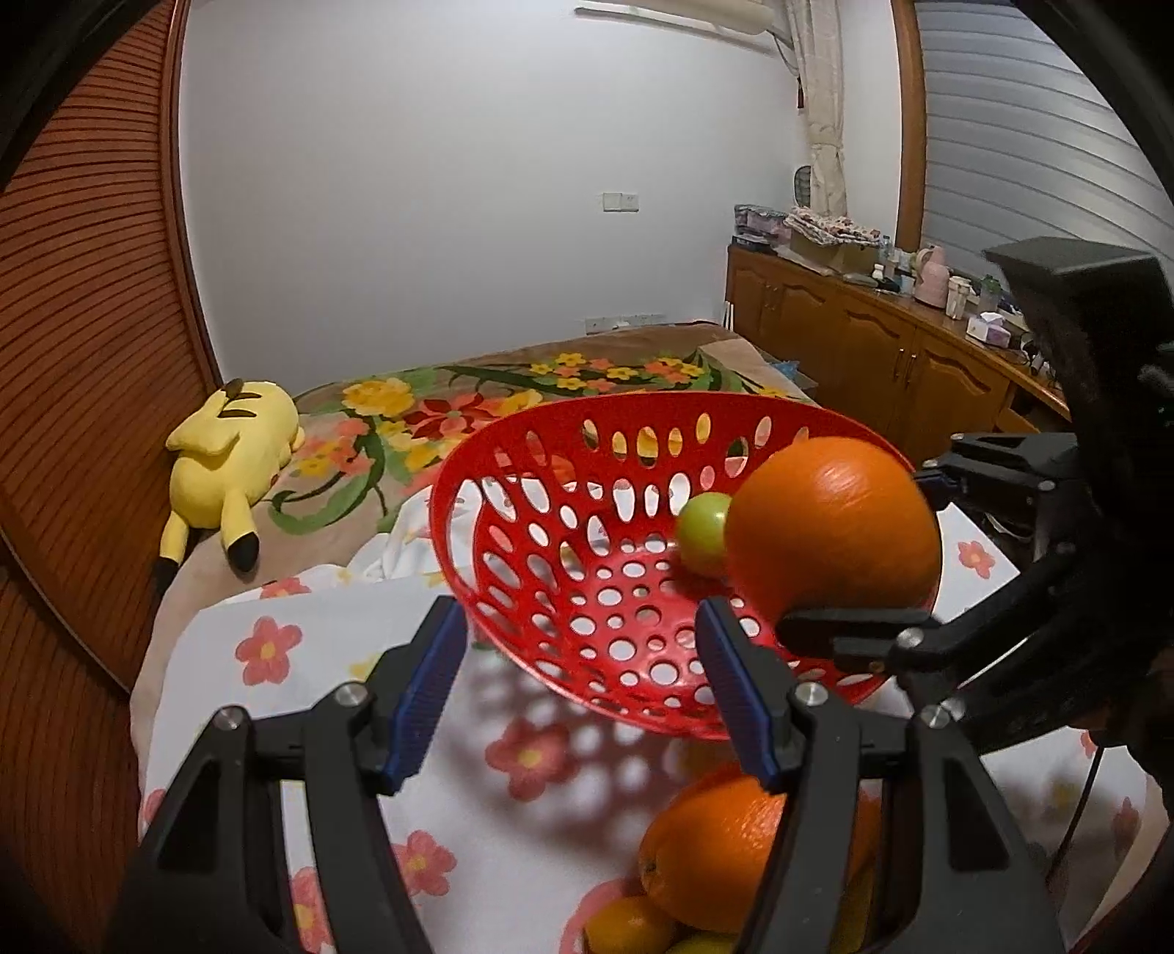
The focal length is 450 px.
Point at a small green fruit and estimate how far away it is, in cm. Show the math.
Position in the image: (701, 525)
Opposite edges: (698, 575), (704, 492)
Size in the image = sqrt((704 - 698)^2 + (575 - 492)^2) = 83 px
Real size: about 5.2 cm
Depth = focal length * real size / size in the image = 450 * 5.2 / 83 = 28.2 cm
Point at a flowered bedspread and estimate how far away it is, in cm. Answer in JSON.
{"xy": [441, 412], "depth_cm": 107.3}
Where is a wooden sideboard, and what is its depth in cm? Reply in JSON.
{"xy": [881, 353], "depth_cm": 130.3}
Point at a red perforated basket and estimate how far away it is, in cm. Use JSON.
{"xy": [558, 558], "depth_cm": 27.2}
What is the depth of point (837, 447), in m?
0.139
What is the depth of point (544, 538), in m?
0.279
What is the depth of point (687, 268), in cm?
203.8
